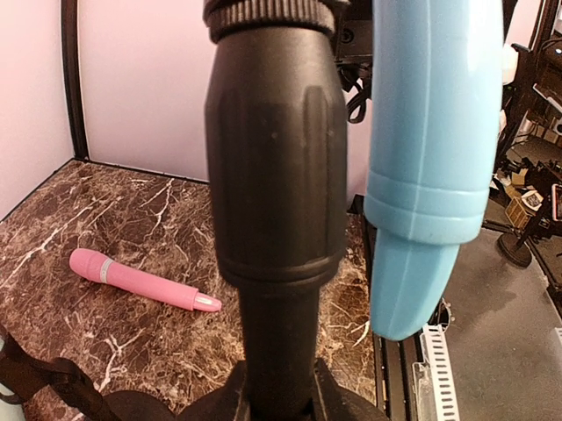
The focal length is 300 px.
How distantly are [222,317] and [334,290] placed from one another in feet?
0.58

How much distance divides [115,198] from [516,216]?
314.0 centimetres

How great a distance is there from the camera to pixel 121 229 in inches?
19.11

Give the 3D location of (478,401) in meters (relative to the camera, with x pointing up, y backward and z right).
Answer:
(-0.271, -0.302, 0.292)

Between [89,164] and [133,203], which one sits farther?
[89,164]

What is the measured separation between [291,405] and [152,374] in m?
0.32

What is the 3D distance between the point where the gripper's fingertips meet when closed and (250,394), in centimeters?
2.8

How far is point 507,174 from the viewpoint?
2897mm

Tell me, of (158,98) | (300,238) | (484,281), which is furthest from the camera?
(158,98)

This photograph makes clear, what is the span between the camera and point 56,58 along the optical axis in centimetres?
50.9

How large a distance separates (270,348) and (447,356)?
0.45 m

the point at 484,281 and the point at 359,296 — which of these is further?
the point at 484,281

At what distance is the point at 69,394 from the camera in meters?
0.13

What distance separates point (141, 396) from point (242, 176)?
0.33 meters

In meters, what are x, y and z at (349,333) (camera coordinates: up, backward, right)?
(-0.171, -0.392, 0.107)

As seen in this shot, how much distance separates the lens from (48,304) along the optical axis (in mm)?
336

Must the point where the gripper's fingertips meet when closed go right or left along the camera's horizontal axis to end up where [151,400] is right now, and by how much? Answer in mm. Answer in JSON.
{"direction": "left", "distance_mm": 135}

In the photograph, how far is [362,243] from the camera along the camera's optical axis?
21.70 inches

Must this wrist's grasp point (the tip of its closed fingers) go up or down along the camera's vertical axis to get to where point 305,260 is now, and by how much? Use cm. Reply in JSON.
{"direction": "up", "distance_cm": 4.6}

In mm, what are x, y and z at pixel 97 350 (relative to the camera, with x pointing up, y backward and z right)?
(-175, -308, -223)

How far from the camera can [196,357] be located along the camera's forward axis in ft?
1.09

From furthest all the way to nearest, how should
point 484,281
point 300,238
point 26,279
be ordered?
1. point 484,281
2. point 26,279
3. point 300,238

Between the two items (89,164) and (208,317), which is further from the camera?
(89,164)

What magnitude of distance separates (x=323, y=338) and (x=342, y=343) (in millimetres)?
28

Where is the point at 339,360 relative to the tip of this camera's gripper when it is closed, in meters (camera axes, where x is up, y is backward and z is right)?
(-0.140, -0.265, 0.084)

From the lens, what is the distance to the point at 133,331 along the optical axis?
1.126ft

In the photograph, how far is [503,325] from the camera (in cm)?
41.4
